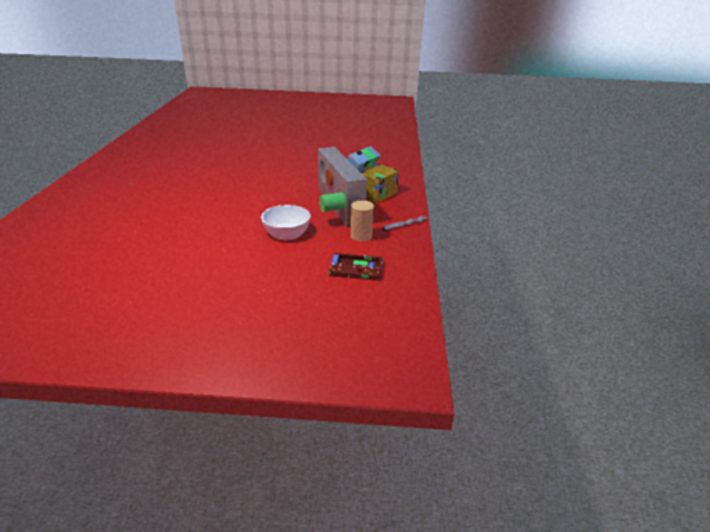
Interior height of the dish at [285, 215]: 1.2 inches
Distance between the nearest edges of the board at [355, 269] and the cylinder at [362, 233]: 2.3 inches
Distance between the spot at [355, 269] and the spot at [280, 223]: 7.9 inches
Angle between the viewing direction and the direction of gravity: 57°
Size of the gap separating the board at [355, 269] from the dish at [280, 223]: 3.0 inches
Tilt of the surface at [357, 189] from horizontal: 90°
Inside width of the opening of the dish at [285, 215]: 3.1 inches
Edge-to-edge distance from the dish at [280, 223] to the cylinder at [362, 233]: 2.8 inches
